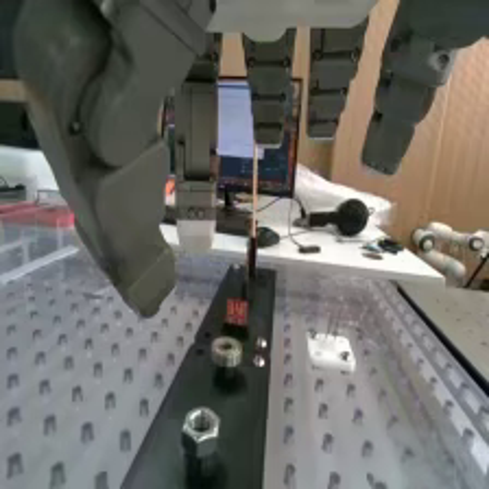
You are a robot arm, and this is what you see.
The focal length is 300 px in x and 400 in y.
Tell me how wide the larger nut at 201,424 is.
roughly 18 mm

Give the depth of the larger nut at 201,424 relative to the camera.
roughly 160 mm

